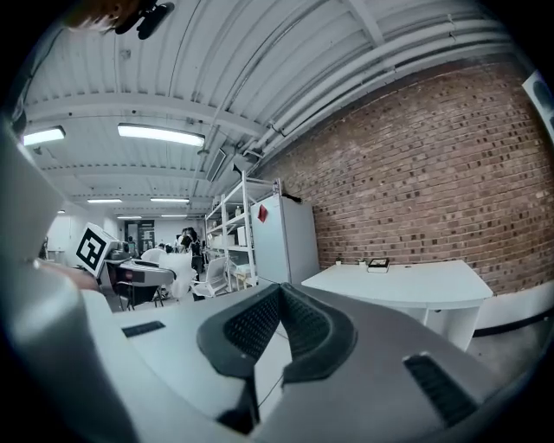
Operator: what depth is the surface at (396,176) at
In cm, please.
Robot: Roughly 90.2 cm.
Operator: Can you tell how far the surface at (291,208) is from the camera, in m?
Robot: Looks like 1.285 m.
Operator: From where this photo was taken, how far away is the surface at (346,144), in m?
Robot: That's 1.236 m.
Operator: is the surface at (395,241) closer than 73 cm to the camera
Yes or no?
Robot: No
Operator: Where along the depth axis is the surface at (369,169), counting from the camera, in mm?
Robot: About 1087 mm.
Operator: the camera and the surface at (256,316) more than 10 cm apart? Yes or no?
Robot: No
